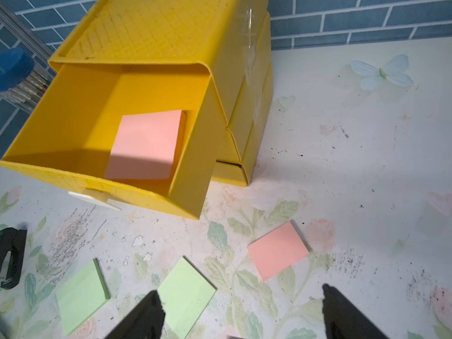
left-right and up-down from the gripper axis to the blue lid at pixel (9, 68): left by 313mm and up by 98mm
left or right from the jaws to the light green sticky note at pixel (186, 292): left
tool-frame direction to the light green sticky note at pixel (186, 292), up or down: down
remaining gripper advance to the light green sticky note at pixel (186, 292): 138mm
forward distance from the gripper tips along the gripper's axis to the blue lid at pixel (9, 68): 239mm
